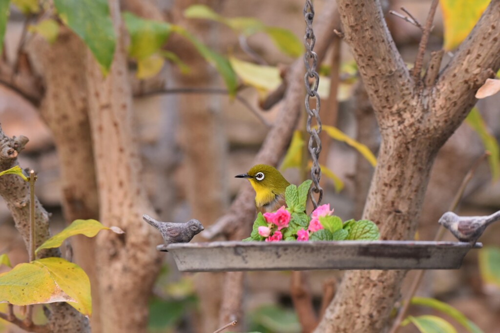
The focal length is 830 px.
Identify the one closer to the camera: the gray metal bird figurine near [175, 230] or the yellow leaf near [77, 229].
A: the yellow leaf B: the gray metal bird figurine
B: the gray metal bird figurine

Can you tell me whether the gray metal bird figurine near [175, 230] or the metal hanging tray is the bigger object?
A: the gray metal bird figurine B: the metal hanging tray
B: the metal hanging tray

